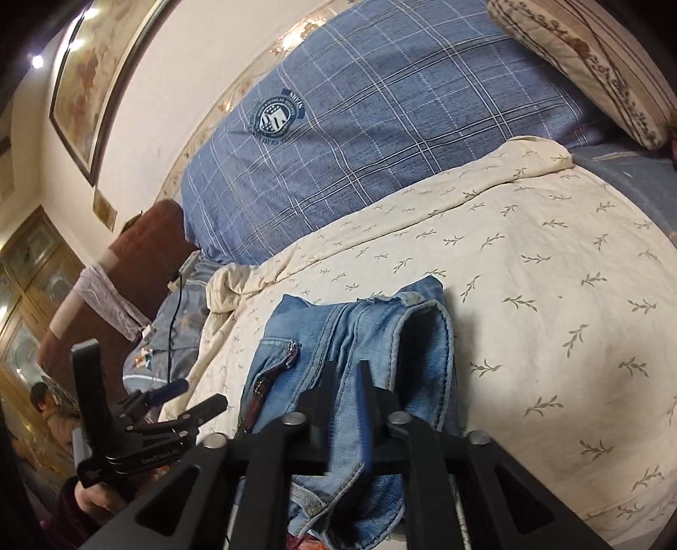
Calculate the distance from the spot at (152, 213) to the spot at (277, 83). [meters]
0.897 m
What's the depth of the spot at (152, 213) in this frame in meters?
0.933 m
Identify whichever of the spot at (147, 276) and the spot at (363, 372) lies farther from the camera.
The spot at (147, 276)
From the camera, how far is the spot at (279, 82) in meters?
0.425 m
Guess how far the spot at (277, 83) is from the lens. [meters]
0.429 m
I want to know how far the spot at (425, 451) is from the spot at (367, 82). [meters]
0.537 m
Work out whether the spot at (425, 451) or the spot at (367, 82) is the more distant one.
The spot at (367, 82)
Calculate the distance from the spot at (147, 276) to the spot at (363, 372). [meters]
1.105 m
